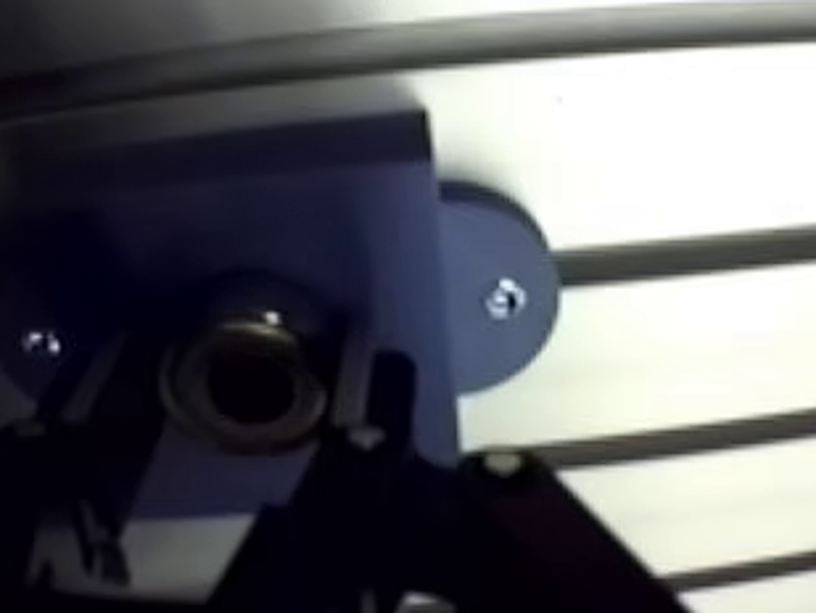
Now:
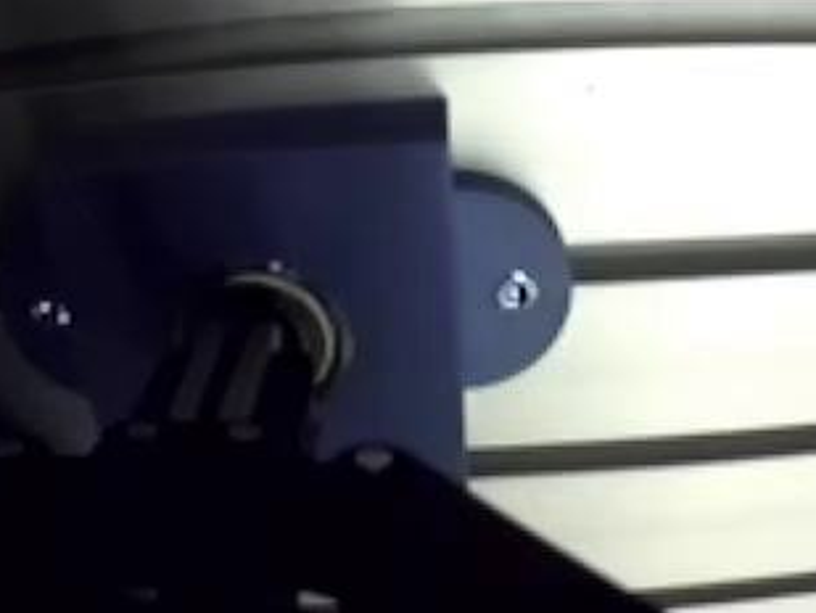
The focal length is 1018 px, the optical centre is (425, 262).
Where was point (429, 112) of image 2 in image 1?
[407, 126]
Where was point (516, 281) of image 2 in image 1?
[504, 289]
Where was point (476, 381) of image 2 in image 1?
[470, 388]
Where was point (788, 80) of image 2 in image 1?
[756, 80]
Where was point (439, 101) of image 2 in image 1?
[419, 114]
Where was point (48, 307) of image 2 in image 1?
[39, 338]
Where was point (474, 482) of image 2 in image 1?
hidden
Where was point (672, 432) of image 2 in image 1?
[652, 427]
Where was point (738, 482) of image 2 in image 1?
[719, 471]
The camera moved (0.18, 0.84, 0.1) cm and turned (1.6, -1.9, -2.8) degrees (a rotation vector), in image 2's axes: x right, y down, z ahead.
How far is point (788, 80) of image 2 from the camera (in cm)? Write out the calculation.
Same point in image 1: (756, 80)
Lens distortion: too large to triangulate
Estimated depth ≈ 18.7 cm
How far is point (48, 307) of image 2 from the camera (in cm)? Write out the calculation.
Same point in image 1: (39, 338)
Lens distortion: too large to triangulate
Estimated depth ≈ 20.1 cm
